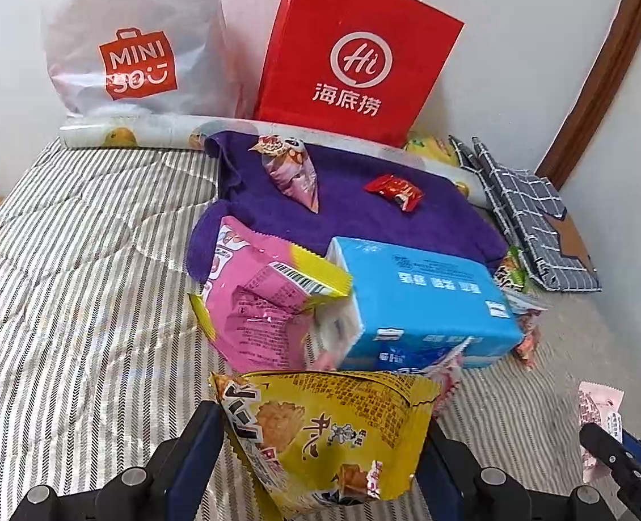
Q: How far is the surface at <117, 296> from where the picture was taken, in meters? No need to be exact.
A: 0.22 meters
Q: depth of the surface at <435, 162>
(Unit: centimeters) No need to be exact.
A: 52 centimeters
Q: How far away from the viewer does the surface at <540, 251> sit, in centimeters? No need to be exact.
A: 45 centimeters
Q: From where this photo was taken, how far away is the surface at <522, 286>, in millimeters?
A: 298 millimeters
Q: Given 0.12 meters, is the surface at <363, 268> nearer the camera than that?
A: no
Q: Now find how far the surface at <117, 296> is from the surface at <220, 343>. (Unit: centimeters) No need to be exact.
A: 9 centimeters
